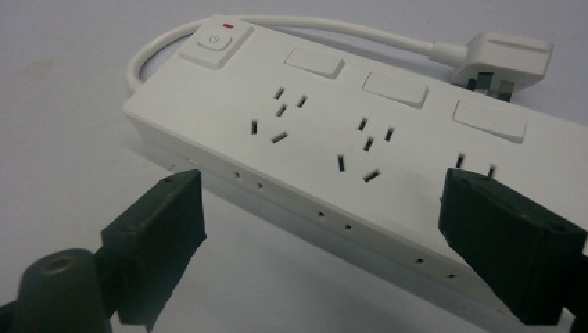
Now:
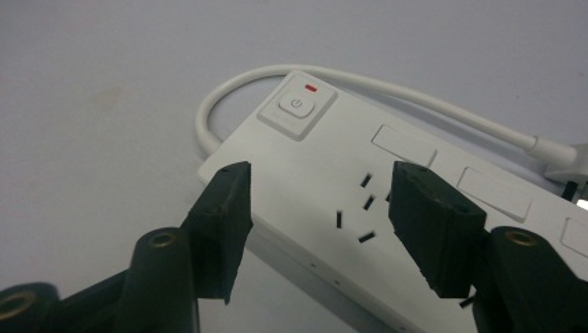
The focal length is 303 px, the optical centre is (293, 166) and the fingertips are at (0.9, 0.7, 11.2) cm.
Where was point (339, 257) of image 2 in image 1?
[253, 156]
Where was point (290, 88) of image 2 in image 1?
[208, 27]
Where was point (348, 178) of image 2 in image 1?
[263, 93]
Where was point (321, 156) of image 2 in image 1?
[237, 79]
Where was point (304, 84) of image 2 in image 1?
[222, 23]
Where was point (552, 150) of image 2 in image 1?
[446, 50]
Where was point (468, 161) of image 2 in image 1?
[372, 67]
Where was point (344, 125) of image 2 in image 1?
[259, 52]
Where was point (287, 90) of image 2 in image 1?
[206, 30]
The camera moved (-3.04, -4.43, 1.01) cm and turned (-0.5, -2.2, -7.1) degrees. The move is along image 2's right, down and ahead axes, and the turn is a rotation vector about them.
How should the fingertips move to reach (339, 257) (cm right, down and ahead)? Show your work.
Match in image 1: (253, 156)
Lens distortion: small
Without the rotation = (253, 156) rotated by (0.5, 2.2, 7.1) degrees = (266, 149)
Parallax in y = 149 − 257 = -108 px
Pixels from centre = 149 − 166 = -17 px
Depth = (focal length × move down − pixels from centre × move ahead) ÷ parallax = (303 × (-4.43) − (-17) × 1.01) ÷ (-108) = (-1342.29 − (-17.17)) ÷ (-108) = -1325.12 ÷ (-108) = 12.3 cm
Right of the camera = (x − centre x) × depth ÷ focal length = (339 − 293) × 12.3 ÷ 303 = 1.9 cm
Down from the camera = (y − centre y) × depth ÷ focal length = (257 − 166) × 12.3 ÷ 303 = 3.7 cm
Offset = (right, down, depth) − fingertips = (1.9, 3.7, 12.3) − (0.9, 0.7, 11.2) = (1.0, 3.0, 1.1) cm
Would closing now pinch that exact spot? no
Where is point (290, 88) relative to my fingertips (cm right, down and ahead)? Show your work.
Match in image 1: (208, 27)
Lens distortion: small
Without the rotation = (208, 27) rotated by (0.5, 2.2, 7.1) degrees = (238, 16)
Parallax in y = 16 − 88 = -72 px
Pixels from centre = 16 − 166 = -150 px
Depth = (focal length × move down − pixels from centre × move ahead) ÷ parallax = (303 × (-4.43) − (-150) × 1.01) ÷ (-72) = (-1342.29 − (-151.5)) ÷ (-72) = -1190.79 ÷ (-72) = 16.5 cm
Right of the camera = (x − centre x) × depth ÷ focal length = (290 − 293) × 16.5 ÷ 303 = -0.2 cm
Down from the camera = (y − centre y) × depth ÷ focal length = (88 − 166) × 16.5 ÷ 303 = -4.2 cm
Offset = (right, down, depth) − fingertips = (-0.2, -4.2, 16.5) − (0.9, 0.7, 11.2) = (-1.1, -4.9, 5.3) cm
Would closing now pinch that exact spot? no
